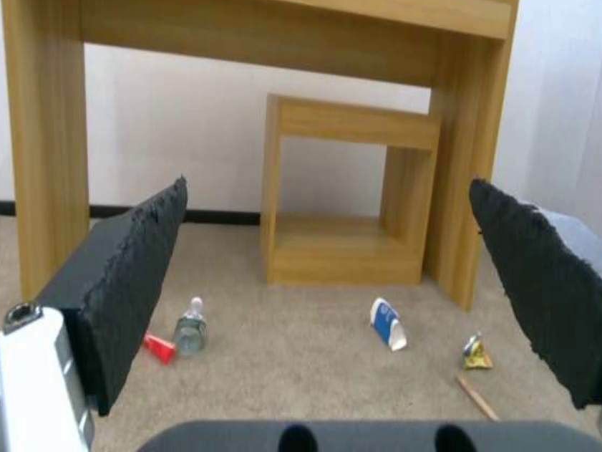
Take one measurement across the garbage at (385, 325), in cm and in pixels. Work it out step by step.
Actual size ≈ 7.5 cm
Edges: (377, 332), (398, 317)
Size in pixels = √((398 - 377)² + (332 - 317)²) = 26 px
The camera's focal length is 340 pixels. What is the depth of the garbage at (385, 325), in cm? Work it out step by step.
Distance from the camera = focal length × actual size / size in pixels = 340 × 7.5 / 26 = 98.1 cm
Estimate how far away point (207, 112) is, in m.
1.51
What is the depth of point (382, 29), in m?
1.30
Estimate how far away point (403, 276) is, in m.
1.27
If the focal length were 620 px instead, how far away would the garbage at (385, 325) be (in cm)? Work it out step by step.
Distance from the camera = focal length × actual size / size in pixels = 620 × 7.5 / 26 = 178.8 cm
